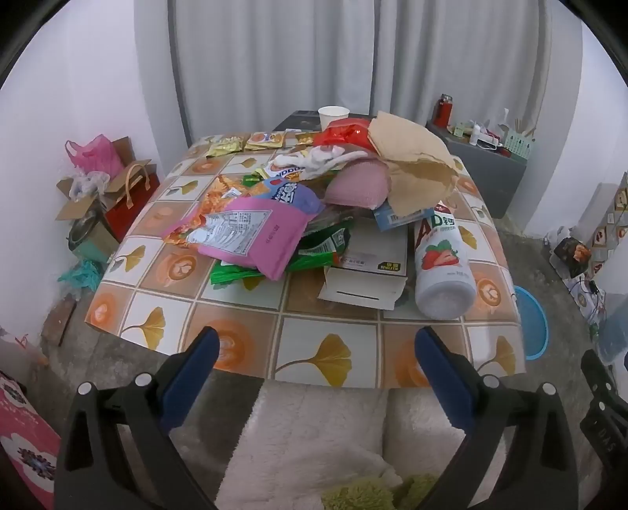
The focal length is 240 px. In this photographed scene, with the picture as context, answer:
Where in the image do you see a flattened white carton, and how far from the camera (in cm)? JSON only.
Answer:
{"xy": [366, 274], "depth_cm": 23.9}

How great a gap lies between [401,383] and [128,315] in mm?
318

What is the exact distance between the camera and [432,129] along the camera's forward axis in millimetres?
981

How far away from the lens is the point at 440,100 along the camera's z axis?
2.953ft

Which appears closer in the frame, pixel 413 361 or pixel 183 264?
pixel 413 361

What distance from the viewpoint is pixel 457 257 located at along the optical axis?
0.679 ft

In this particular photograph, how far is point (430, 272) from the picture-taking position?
0.209 metres

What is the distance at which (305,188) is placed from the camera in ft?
0.859

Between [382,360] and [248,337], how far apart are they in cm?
13.1

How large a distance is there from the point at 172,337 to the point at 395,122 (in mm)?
361

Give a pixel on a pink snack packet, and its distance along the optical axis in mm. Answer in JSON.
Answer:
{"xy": [251, 236], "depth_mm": 233}

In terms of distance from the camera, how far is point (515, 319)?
225 millimetres

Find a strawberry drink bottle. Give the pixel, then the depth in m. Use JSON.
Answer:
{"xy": [444, 266], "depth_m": 0.202}

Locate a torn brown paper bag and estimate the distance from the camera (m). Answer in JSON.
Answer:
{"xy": [412, 156], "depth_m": 0.227}

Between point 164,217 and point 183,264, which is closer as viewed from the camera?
point 183,264

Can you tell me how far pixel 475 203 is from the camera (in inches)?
15.40

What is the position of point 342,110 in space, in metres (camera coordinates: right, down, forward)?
(0.067, -0.375, 0.494)

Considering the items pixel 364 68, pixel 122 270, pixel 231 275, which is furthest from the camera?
pixel 364 68

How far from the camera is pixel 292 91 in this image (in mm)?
966

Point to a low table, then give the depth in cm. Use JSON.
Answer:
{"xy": [243, 336], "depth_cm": 22.5}

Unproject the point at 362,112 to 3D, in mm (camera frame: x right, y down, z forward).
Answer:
(234, -734, 975)

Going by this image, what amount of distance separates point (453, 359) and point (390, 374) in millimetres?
140
